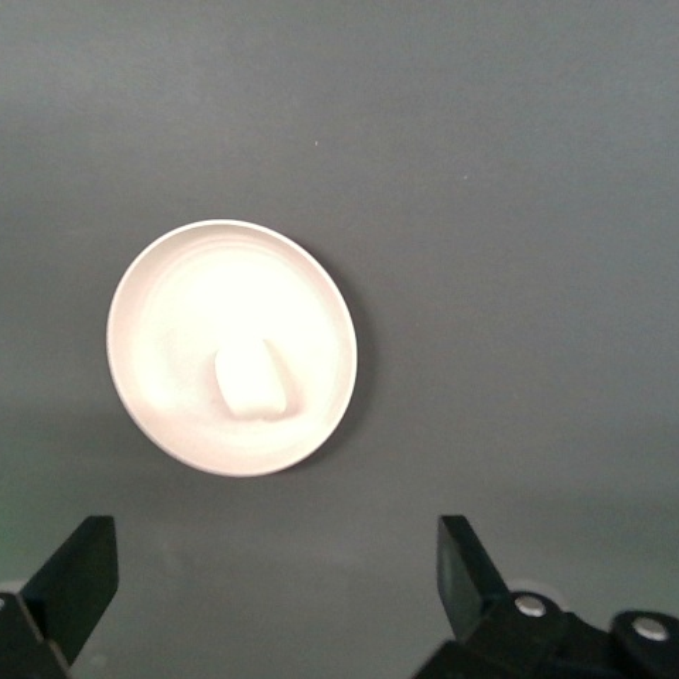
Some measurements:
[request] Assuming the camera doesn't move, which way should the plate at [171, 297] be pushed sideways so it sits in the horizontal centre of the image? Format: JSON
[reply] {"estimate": "right"}
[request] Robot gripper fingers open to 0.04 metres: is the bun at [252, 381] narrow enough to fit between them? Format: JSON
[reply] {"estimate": false}
